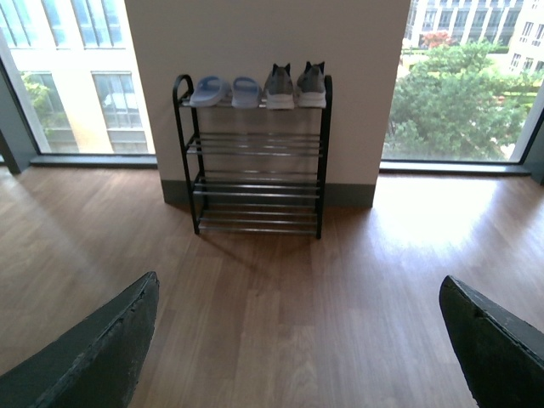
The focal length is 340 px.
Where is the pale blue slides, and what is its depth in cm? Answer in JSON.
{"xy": [222, 91], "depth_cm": 112.7}
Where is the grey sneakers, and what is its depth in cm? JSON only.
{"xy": [280, 87], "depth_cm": 106.4}
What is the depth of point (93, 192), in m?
1.575
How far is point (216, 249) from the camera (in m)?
1.226
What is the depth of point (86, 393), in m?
0.067
